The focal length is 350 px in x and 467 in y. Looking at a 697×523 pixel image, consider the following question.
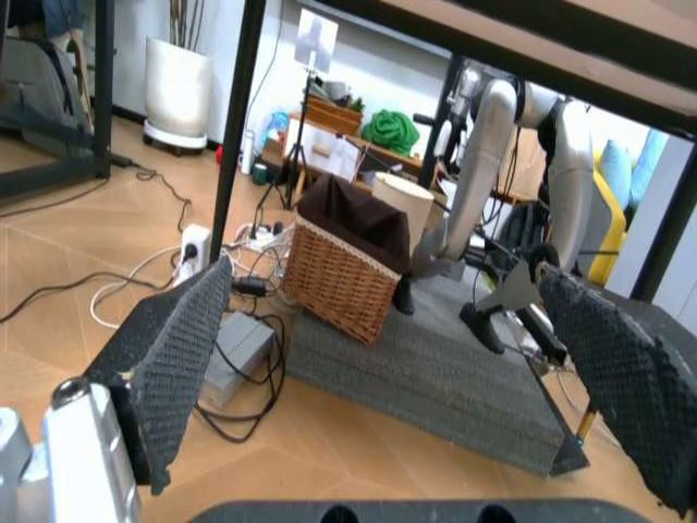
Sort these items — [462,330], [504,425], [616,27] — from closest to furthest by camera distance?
[616,27]
[504,425]
[462,330]

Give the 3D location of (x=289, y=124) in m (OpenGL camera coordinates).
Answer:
(-0.375, 0.675, -2.300)

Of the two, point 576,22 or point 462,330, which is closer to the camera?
point 576,22

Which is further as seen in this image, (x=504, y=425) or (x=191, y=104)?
(x=191, y=104)

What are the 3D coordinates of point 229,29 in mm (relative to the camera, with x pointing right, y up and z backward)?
(-830, 1232, -2471)

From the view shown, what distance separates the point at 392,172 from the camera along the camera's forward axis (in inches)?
82.42

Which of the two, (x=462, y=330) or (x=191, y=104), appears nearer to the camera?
(x=462, y=330)

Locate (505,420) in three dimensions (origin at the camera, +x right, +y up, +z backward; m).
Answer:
(0.436, -0.323, -0.952)

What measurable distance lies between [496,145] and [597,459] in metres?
0.83

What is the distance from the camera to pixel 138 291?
1081 millimetres

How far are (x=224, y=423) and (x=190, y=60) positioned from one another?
1.94 m

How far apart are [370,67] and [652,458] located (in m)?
2.61

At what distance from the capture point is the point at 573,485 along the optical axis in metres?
0.98

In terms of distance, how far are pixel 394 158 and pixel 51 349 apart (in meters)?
1.89

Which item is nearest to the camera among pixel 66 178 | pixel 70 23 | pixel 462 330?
pixel 462 330

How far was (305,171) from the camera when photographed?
93.08 inches

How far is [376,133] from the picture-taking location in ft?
7.44

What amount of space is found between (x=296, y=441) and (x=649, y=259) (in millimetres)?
1000

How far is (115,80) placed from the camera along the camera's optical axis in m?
2.56

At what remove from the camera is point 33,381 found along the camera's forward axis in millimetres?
741

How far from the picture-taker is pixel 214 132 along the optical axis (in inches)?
103.81

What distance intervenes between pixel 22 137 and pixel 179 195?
791 mm

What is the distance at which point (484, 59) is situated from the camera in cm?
87.9
